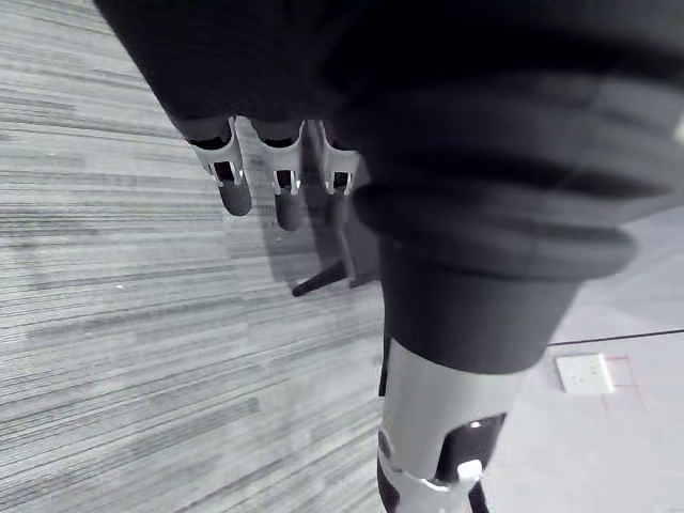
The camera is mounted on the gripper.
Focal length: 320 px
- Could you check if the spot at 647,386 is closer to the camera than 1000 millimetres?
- yep
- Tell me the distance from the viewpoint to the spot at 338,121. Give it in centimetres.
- 6.5 centimetres
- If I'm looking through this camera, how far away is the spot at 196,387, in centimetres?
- 58.3 centimetres
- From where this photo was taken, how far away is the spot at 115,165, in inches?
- 23.8 inches
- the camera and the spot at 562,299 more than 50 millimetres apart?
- yep
